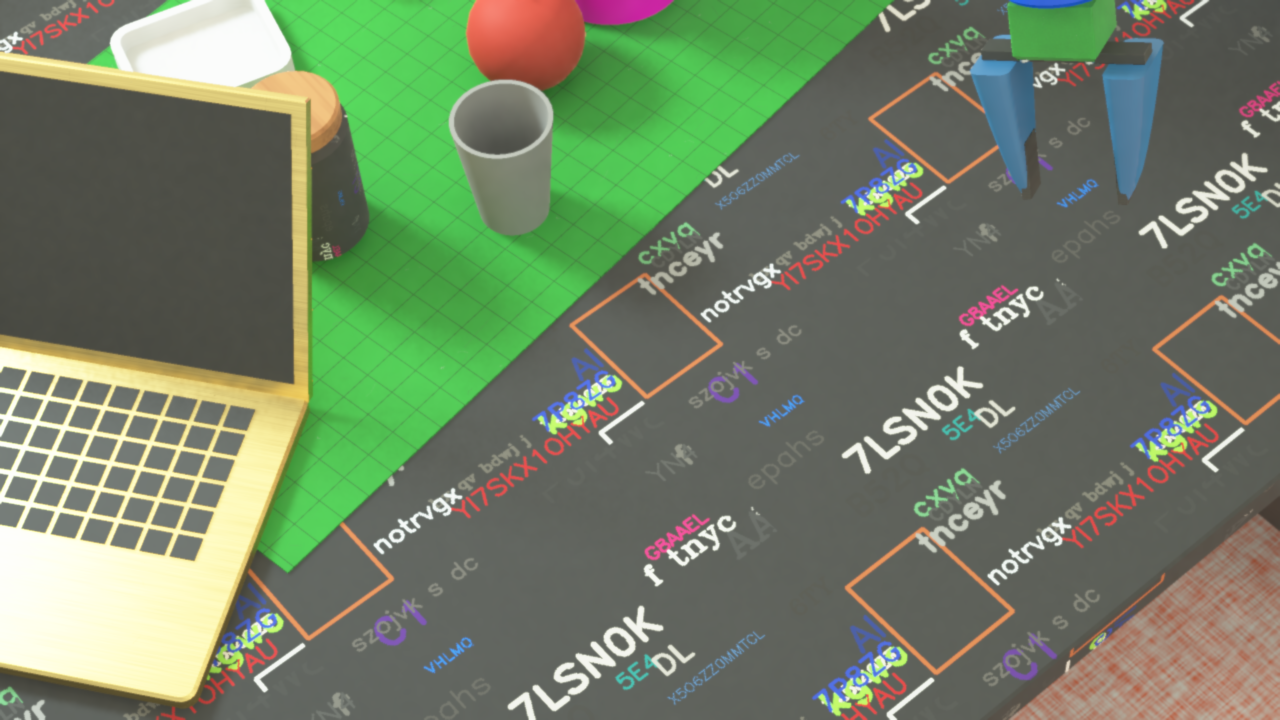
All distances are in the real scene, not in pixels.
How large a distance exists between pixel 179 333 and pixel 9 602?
0.639 ft

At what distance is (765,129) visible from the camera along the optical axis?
1630 millimetres

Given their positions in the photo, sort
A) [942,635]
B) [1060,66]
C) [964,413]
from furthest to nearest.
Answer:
1. [1060,66]
2. [964,413]
3. [942,635]

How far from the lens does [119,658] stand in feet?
4.603

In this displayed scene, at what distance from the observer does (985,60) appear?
1.257 metres

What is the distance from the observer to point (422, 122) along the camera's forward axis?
1649 millimetres

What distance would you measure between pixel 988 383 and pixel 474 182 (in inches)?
13.67

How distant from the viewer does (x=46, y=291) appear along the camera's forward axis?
1.512 meters

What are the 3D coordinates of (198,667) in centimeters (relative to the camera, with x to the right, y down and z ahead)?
(-25.3, 17.6, 139.6)

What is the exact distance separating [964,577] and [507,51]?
0.470 meters

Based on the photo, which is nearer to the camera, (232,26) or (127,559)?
(127,559)

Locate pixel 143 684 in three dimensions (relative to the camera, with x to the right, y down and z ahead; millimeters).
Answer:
(-284, 185, 1392)

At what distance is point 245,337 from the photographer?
149.3 centimetres

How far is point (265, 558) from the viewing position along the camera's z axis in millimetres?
1453

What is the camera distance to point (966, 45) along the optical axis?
1.664 m

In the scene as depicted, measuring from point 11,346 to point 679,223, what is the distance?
43.3 cm

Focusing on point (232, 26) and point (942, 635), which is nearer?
point (942, 635)

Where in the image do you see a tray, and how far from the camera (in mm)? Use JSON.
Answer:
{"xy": [206, 43], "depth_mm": 1699}
